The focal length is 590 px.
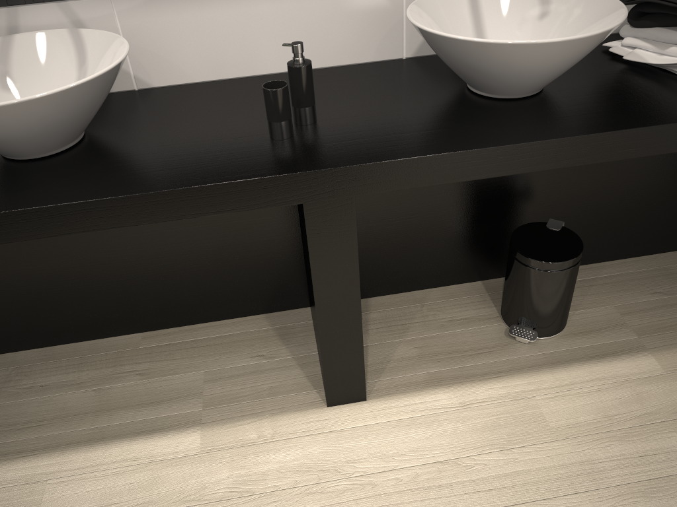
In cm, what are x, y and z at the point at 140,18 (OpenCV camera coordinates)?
(-58, -63, 172)

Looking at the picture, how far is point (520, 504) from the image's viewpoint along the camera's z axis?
1.54 m

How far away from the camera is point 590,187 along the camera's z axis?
209 centimetres

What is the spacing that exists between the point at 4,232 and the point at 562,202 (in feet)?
5.75

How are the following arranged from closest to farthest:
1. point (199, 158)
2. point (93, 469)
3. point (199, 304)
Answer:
1. point (199, 158)
2. point (93, 469)
3. point (199, 304)

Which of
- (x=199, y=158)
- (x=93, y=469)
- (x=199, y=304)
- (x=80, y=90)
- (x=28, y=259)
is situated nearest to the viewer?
(x=80, y=90)

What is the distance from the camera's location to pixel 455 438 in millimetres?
1718

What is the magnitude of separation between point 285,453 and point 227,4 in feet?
4.38

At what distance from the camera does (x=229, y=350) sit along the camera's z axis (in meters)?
2.06

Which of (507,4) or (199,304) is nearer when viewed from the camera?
(507,4)

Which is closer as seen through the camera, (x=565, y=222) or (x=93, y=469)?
(x=93, y=469)

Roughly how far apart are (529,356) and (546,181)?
0.61 metres

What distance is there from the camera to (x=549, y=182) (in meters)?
2.05

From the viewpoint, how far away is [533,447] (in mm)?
1676

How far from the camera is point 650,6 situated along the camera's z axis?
171 cm

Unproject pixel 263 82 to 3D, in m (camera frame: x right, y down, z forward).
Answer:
(-0.23, -0.47, 1.81)

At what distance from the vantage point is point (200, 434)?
1.78 metres

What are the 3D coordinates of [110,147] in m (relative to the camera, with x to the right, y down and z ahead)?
(-0.59, -0.22, 1.51)

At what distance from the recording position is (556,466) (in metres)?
1.62

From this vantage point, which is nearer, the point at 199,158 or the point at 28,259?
the point at 199,158

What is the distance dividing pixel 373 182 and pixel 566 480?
98 centimetres

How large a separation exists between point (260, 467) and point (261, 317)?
63 centimetres

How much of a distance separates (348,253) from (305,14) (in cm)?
78
